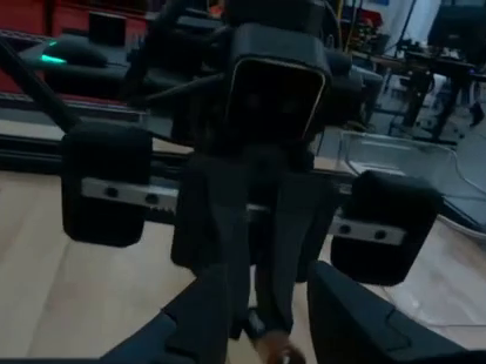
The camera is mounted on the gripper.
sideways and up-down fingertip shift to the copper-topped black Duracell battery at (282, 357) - 0.006 m to the right, then 0.018 m down
